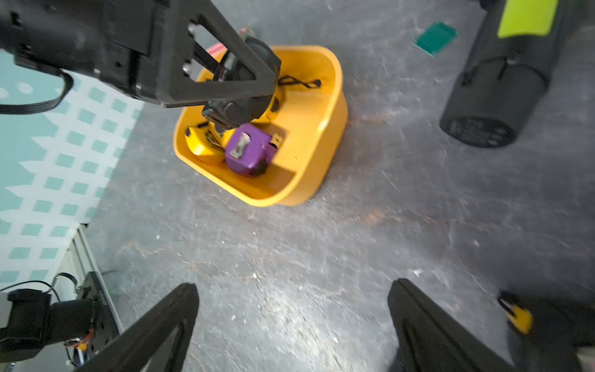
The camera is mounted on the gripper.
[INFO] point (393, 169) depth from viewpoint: 209 mm.
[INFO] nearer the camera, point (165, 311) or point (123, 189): Point (165, 311).
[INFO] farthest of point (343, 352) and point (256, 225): Point (256, 225).
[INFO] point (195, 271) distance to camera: 314 mm.
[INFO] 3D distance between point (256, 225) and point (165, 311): 202 mm.
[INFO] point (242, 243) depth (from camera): 282 mm.
